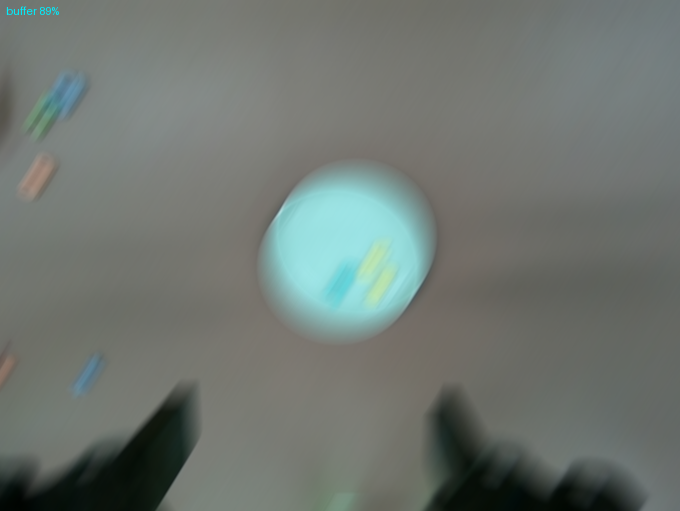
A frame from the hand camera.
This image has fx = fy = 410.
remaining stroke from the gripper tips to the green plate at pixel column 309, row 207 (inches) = 14
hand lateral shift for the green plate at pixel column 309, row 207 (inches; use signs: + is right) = -1
